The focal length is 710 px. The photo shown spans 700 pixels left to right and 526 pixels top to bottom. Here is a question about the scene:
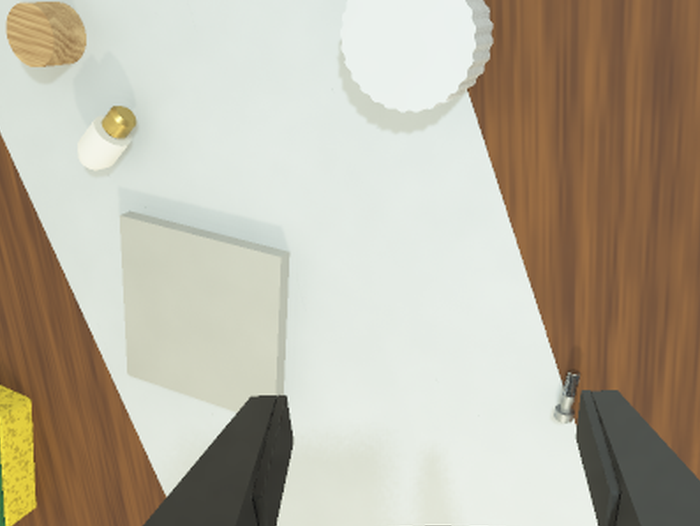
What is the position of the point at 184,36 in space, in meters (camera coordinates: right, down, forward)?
(-0.082, -0.114, 0.364)

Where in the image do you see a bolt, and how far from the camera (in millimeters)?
[568, 398], 328 millimeters

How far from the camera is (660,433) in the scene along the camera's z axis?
322mm

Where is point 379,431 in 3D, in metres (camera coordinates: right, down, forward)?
(0.017, 0.092, 0.393)

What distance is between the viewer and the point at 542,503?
363 mm

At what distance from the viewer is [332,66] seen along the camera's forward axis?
0.33m

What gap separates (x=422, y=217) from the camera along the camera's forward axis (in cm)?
33.9

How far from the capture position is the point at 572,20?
0.921ft

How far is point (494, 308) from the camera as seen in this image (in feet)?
1.11

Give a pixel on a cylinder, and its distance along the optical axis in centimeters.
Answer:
(46,34), 37.4 centimeters

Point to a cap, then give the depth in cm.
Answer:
(415,34), 28.5 cm

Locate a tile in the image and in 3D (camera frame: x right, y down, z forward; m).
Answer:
(203, 311), at (-0.081, 0.027, 0.408)

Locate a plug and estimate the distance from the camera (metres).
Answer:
(106, 138), 0.385 metres

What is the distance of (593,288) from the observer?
12.35 inches

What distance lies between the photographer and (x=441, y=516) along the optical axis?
0.39 metres
